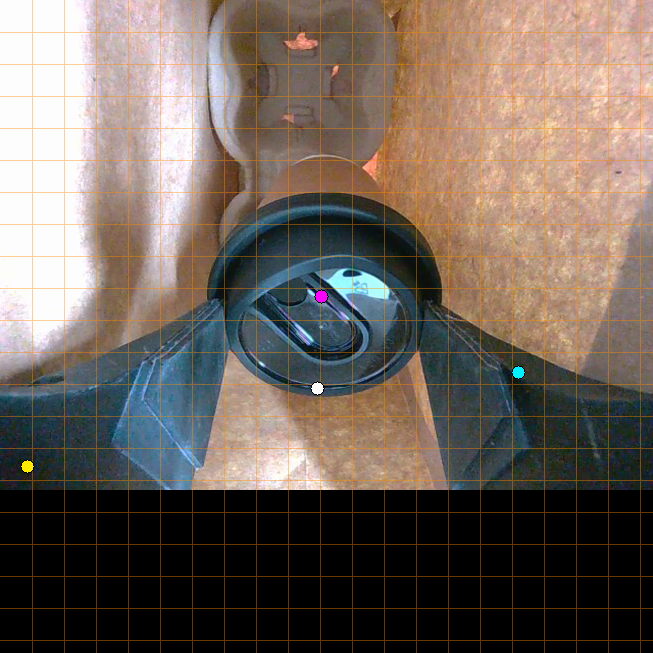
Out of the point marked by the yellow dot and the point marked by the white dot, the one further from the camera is the point marked by the white dot.
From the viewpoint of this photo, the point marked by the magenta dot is 0.125m away.
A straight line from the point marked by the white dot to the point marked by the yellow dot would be 0.109m long.
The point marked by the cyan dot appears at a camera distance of 0.079m.
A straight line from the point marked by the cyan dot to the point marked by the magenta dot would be 0.061m long.
